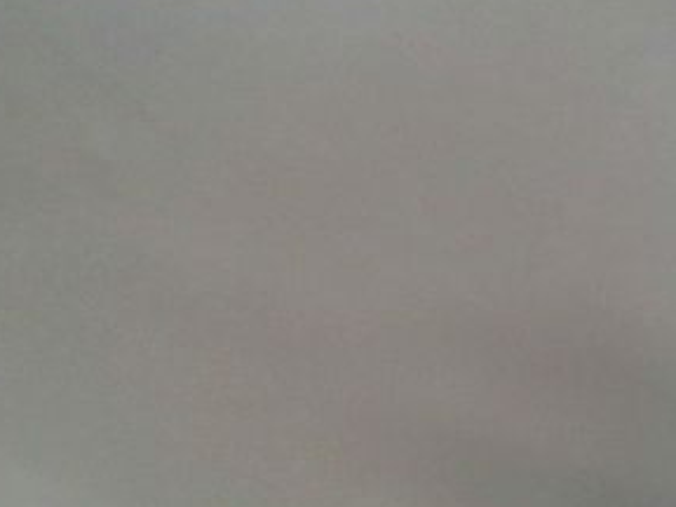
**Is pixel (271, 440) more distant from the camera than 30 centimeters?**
yes

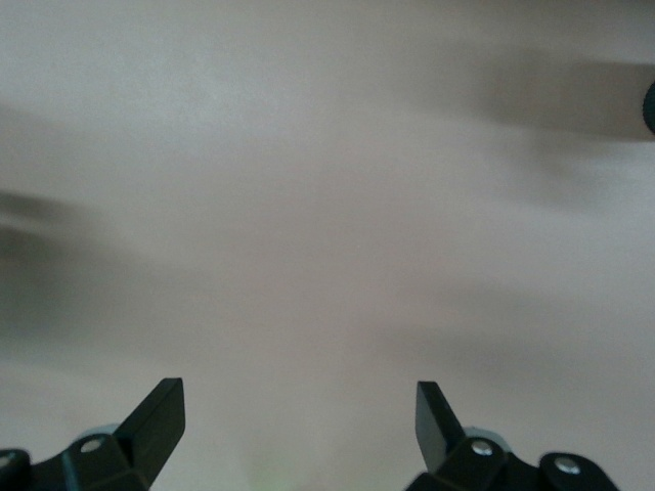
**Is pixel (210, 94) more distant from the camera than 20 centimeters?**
yes

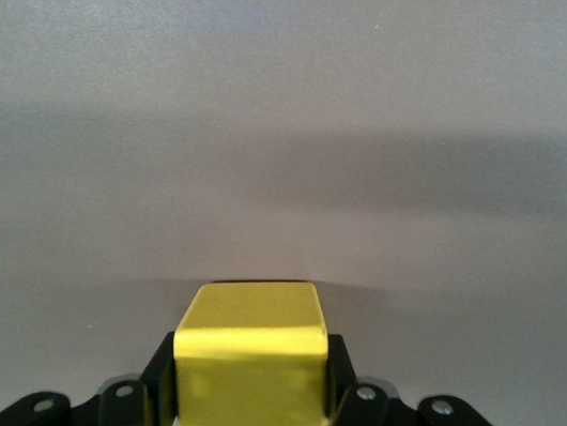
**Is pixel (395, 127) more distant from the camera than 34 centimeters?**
no

